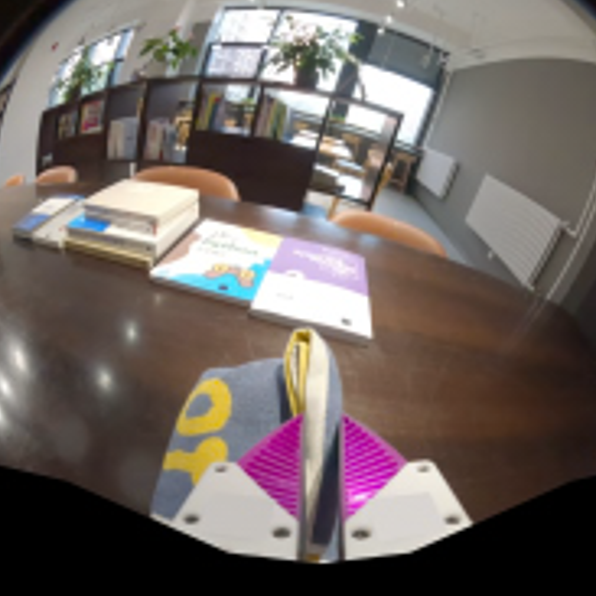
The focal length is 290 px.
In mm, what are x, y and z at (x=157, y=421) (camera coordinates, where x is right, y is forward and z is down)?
(-154, 260, 131)

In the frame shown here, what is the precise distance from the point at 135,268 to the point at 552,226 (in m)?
2.658

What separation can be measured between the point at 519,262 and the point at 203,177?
257.5cm

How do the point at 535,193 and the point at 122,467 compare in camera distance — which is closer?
the point at 122,467

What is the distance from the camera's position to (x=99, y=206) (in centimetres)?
44.2

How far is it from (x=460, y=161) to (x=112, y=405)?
4.649 metres

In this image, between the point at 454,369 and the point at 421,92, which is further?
the point at 421,92

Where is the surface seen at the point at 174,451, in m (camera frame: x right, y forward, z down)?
(-0.110, 0.203, 0.130)

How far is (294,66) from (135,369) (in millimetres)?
1722

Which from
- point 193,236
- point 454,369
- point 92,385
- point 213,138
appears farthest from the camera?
point 213,138

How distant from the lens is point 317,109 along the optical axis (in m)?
4.391

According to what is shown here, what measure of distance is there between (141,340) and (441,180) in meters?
4.742

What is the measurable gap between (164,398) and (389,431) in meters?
0.271

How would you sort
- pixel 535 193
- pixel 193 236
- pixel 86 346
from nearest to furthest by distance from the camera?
pixel 86 346, pixel 193 236, pixel 535 193

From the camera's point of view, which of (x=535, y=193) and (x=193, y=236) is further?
(x=535, y=193)

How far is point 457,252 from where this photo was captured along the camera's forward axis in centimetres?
327.8

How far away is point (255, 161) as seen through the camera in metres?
1.418

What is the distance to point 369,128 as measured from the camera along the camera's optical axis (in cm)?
487.4

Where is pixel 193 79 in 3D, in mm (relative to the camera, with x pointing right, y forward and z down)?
(-633, 1183, -1259)

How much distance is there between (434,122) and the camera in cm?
439.9

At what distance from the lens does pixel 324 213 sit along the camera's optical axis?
291.8cm

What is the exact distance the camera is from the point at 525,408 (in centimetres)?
36.9

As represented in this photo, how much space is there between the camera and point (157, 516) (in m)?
0.156
